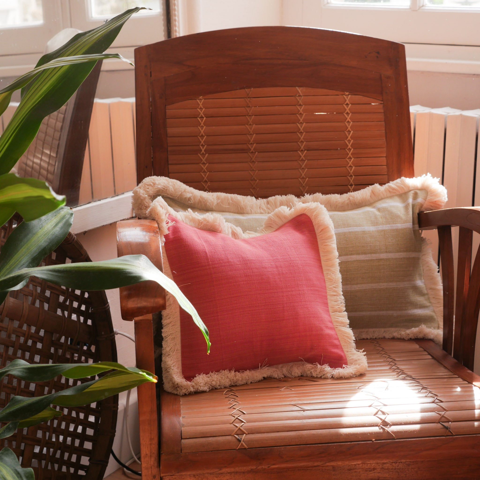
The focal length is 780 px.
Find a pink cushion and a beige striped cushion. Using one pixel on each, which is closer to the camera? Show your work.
Pink cushion: pixel (252, 298), depth: about 123.7 cm
Beige striped cushion: pixel (366, 251), depth: about 138.4 cm
Comparison: 123.7 < 138.4
Answer: pink cushion
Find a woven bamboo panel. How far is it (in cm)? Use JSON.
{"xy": [278, 142], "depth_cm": 148.7}
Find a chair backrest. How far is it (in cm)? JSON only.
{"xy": [273, 111], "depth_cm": 148.1}
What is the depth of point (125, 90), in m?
1.63
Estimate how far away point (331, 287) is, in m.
1.31
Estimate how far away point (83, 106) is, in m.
1.49
